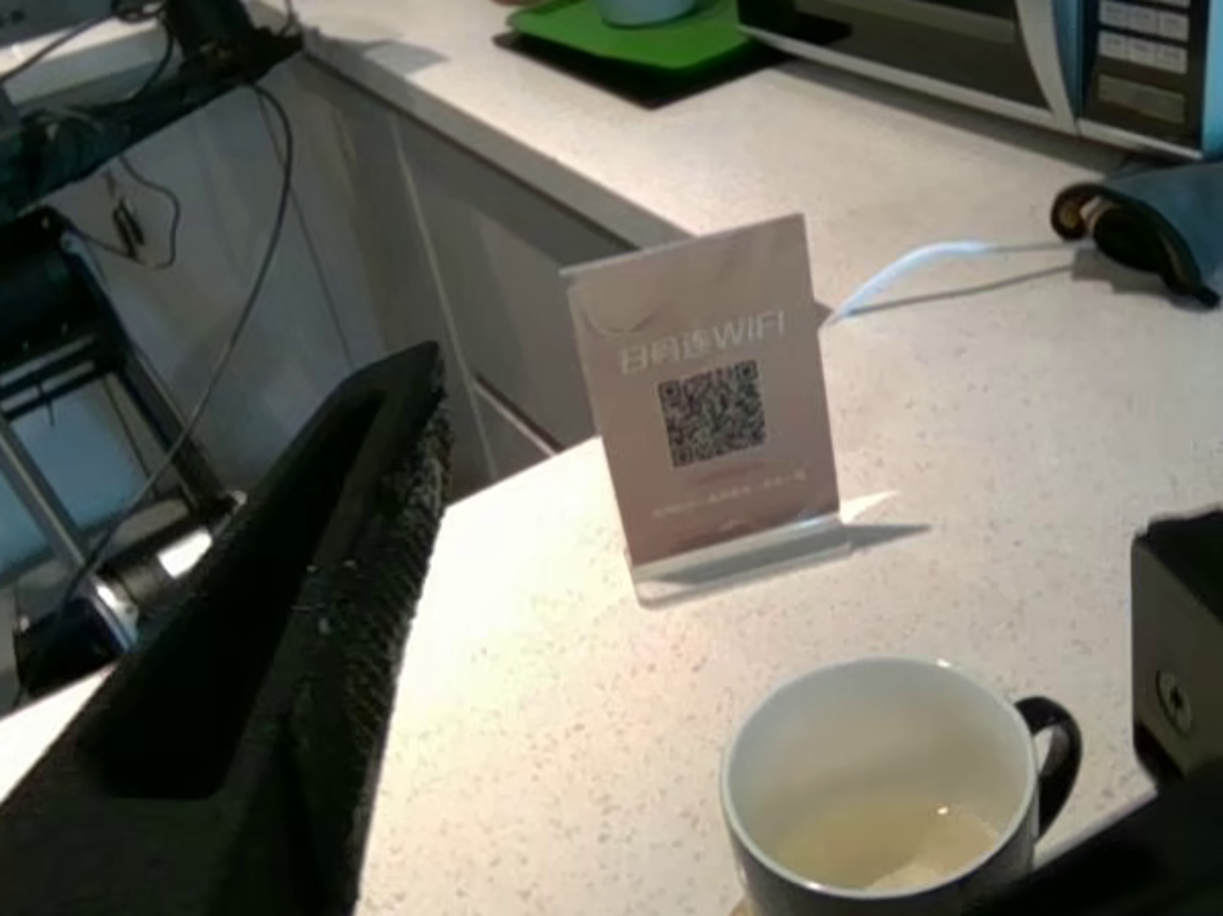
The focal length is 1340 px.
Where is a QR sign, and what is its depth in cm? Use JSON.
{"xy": [708, 403], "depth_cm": 57.2}
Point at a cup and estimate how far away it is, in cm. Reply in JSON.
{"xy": [890, 786], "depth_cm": 40.9}
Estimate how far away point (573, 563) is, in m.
0.63
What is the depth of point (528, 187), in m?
1.17
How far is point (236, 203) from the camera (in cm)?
160.6
